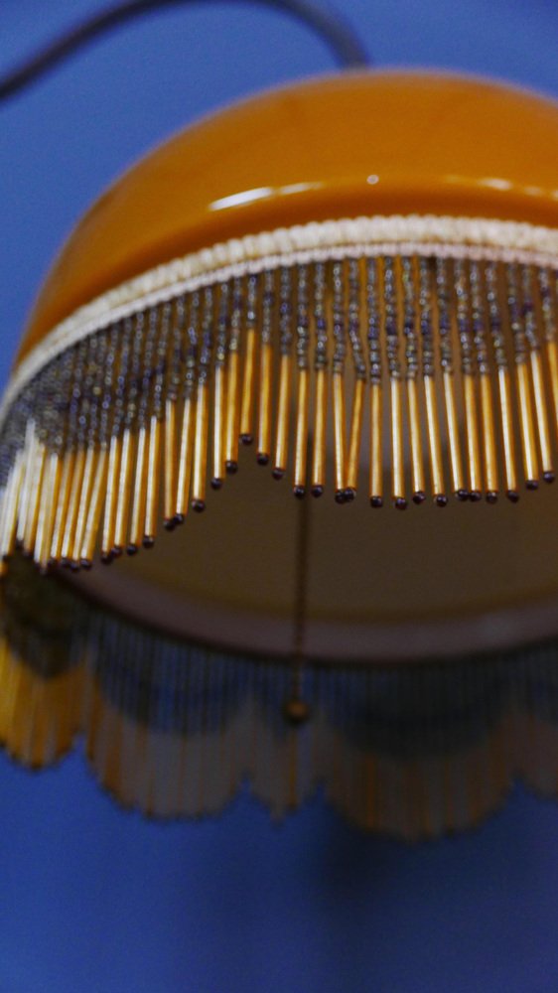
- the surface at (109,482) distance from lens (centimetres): 48
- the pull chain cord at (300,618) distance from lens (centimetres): 63
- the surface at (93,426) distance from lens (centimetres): 49
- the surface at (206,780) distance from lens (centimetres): 63
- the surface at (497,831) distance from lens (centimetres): 69
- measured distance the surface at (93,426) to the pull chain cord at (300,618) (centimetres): 17
